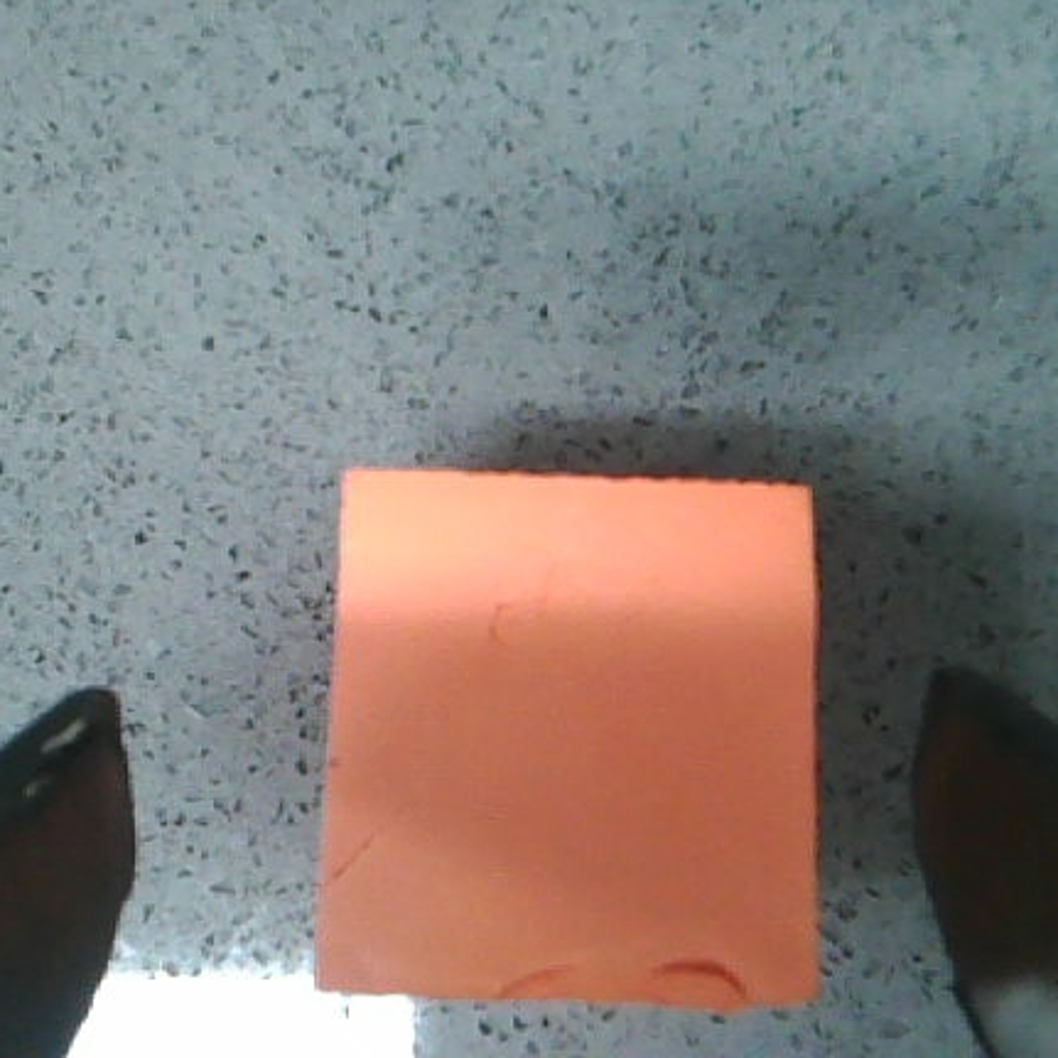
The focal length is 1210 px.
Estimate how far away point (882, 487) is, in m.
0.21
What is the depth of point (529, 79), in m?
0.23
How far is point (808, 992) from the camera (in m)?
0.14
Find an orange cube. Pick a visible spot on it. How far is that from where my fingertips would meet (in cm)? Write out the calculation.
Where the fingertips would meet: at (550, 772), depth: about 11.7 cm
Orange cube: at (573, 762), depth: about 14.7 cm
Forward = object depth - fingertip depth = 14.7 - 11.7 = 3.0 cm
Right of the fingertips: about 0.4 cm
Down from the fingertips: about 0.7 cm
Straight-line distance = sqrt(forward^2 + right^2 + down^2) = sqrt(3.0^2 + 0.4^2 + 0.7^2) = 3.1 cm
